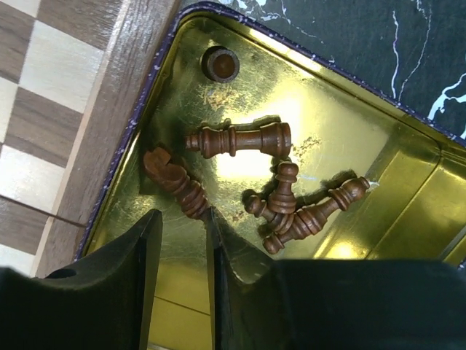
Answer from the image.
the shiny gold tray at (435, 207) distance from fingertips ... 14.3 cm
